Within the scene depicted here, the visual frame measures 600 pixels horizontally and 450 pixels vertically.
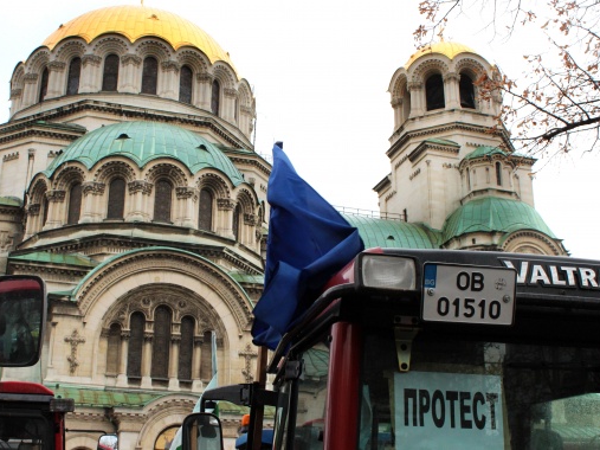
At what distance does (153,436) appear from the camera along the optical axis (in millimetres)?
20829

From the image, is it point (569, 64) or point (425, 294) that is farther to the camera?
point (569, 64)

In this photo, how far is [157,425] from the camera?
21.0 metres

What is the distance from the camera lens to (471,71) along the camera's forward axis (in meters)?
36.9

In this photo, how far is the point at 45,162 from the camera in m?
31.6

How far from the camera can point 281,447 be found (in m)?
3.63

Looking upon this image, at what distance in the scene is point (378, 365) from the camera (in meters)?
2.94

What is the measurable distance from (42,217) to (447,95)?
1959 cm

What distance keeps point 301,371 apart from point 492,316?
0.99 metres

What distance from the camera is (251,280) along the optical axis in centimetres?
2569

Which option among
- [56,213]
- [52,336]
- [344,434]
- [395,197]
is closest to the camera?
[344,434]

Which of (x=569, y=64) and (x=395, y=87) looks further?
(x=395, y=87)

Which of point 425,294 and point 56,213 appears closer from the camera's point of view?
point 425,294

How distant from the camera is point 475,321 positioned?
286 centimetres

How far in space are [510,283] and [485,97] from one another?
6874 millimetres

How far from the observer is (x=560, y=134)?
772cm

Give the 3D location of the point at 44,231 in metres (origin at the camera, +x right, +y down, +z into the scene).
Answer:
(-8.95, 0.23, 26.43)

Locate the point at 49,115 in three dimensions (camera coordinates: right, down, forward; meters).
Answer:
(-10.97, -4.79, 33.03)

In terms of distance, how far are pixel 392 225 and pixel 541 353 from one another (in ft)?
109

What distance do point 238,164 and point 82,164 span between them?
9.13 metres

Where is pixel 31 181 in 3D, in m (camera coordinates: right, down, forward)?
(-10.10, -1.62, 28.38)

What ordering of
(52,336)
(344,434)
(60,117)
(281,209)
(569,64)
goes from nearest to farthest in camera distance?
(344,434) < (281,209) < (569,64) < (52,336) < (60,117)

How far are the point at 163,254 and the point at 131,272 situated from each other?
113cm
